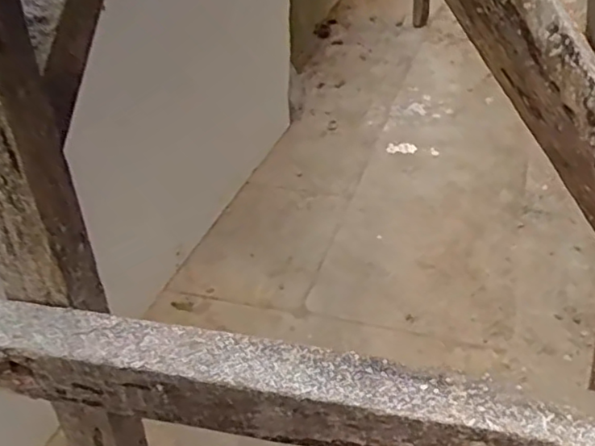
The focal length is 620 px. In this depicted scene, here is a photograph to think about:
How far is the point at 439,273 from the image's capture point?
95.2cm

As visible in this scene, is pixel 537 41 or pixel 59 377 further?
pixel 59 377

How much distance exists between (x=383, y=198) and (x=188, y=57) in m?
0.430

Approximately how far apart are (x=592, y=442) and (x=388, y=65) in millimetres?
1382

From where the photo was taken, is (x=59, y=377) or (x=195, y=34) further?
(x=195, y=34)

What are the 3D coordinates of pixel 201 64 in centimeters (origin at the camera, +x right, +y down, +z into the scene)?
(-14.1, -23.5, 94.2)

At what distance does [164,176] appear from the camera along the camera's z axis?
3.680 ft

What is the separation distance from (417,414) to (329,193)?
80.9cm

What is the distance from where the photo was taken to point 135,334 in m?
0.440

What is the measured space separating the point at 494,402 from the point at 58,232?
0.313m

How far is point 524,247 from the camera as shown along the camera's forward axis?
1.004 m

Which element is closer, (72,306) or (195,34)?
(72,306)

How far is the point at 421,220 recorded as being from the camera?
3.474 feet

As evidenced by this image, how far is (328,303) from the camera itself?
3.060ft

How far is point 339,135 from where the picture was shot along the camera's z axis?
1.338 meters

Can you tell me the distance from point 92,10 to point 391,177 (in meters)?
0.799

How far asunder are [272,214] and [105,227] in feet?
1.009

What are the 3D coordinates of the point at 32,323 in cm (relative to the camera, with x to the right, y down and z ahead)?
(-18.9, 7.2, 45.8)

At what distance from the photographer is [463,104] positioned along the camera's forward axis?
140.5 cm

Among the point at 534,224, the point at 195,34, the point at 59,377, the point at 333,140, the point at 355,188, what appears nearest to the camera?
the point at 59,377

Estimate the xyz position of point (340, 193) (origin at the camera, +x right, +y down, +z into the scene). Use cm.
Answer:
(8.2, -5.4, 116.0)

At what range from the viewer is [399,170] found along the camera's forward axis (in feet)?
3.946

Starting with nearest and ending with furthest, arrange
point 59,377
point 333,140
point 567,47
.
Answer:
point 567,47 < point 59,377 < point 333,140
